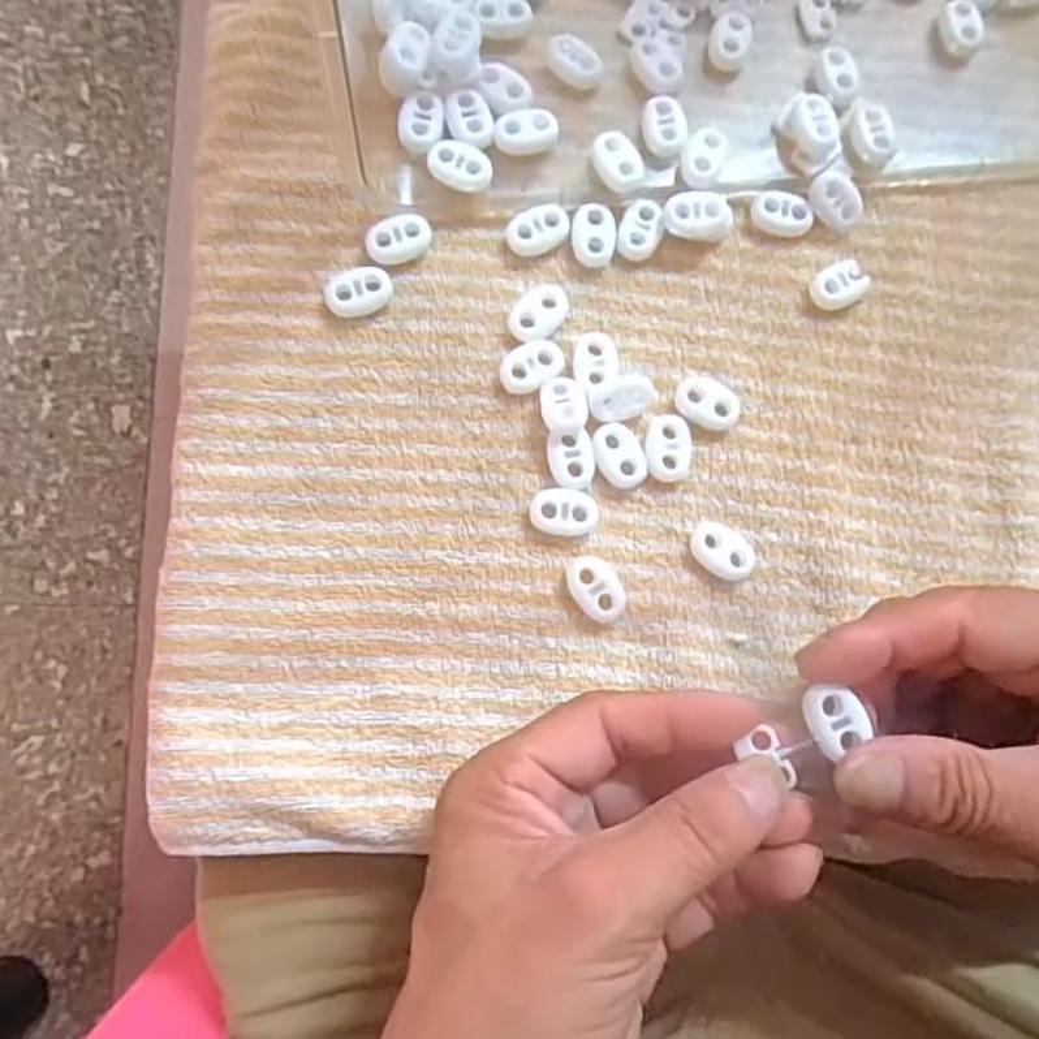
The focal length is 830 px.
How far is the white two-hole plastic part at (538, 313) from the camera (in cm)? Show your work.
Endpoints: (508, 313), (568, 313)
True size ≈ 2.0 cm
Apparent size = 568 - 508 = 60 px
Distance = focal length * true size / apparent size = 830 * 2.0 / 60 = 27.7 cm
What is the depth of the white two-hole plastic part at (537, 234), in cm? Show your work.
Endpoints: (505, 230), (570, 229)
True size ≈ 2.2 cm
Apparent size = sqrt((570 - 505)^2 + (230 - 229)^2) = 65 px
Distance = focal length * true size / apparent size = 830 * 2.2 / 65 = 28.1 cm
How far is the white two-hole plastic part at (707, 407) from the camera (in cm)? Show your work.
Endpoints: (674, 403), (740, 403)
True size ≈ 2.3 cm
Apparent size = 740 - 674 = 66 px
Distance = focal length * true size / apparent size = 830 * 2.3 / 66 = 28.9 cm
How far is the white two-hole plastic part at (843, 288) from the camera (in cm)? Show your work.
Endpoints: (813, 305), (867, 274)
True size ≈ 2.2 cm
Apparent size = sqrt((867 - 813)^2 + (305 - 274)^2) = 62 px
Distance = focal length * true size / apparent size = 830 * 2.2 / 62 = 29.5 cm
